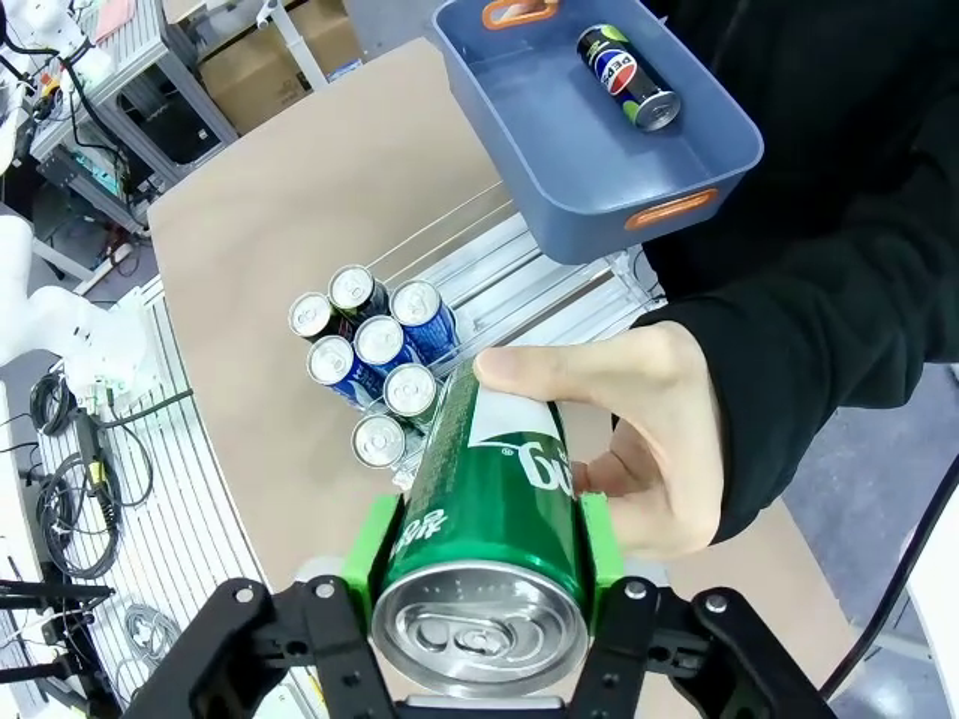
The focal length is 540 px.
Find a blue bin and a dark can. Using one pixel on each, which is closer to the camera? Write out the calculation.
Blue bin: pixel (601, 186), depth ≈ 44.1 cm
Dark can: pixel (357, 292), depth ≈ 56.4 cm
Depths: 44.1 < 56.4
Closer to the camera: blue bin
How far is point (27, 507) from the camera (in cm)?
89.9
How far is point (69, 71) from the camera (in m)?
1.111
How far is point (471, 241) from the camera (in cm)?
69.6
